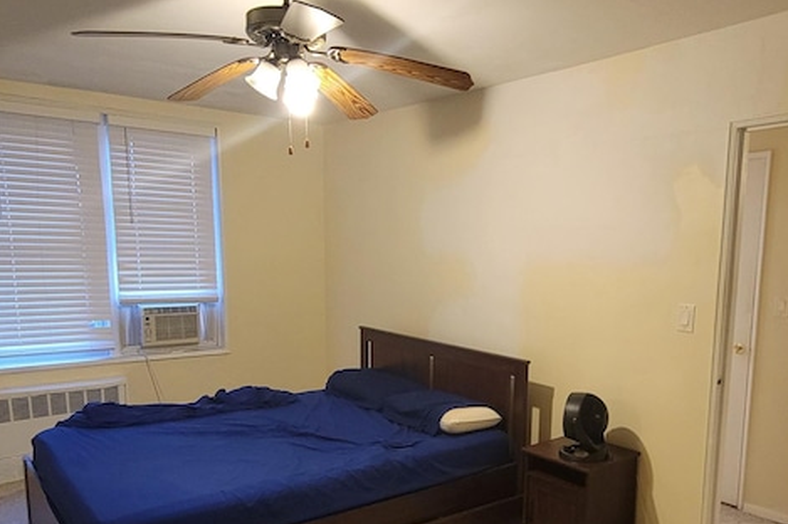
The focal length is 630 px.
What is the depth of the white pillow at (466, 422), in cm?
338.9
